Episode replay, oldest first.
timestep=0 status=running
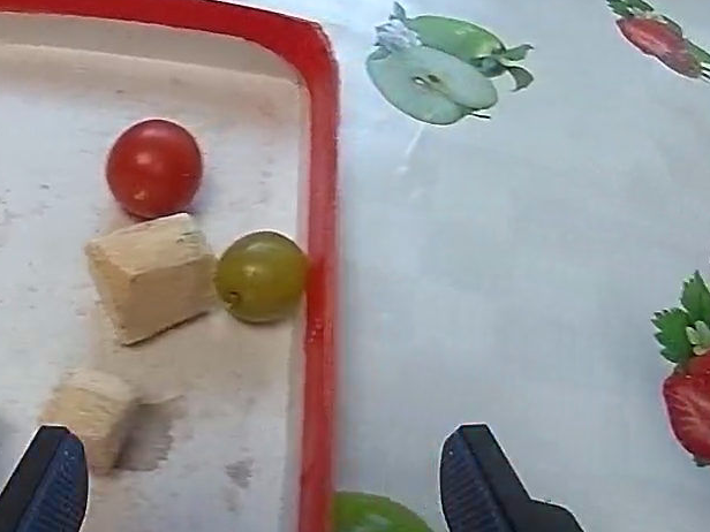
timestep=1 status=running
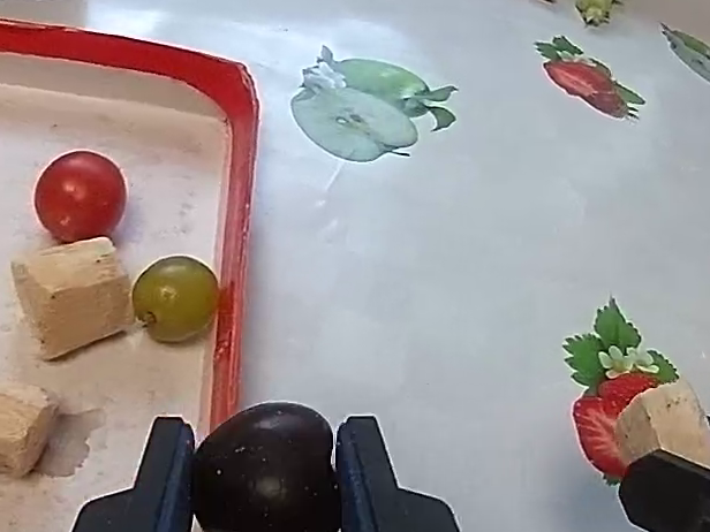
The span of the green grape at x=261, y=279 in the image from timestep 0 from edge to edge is 27 millimetres.
